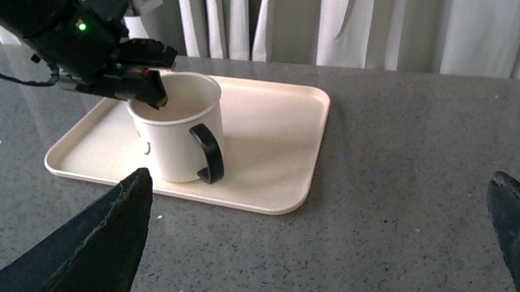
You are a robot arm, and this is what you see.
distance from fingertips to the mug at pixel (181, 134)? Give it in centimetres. Around 30.0 cm.
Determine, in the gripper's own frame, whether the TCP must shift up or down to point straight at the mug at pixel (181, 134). Down.
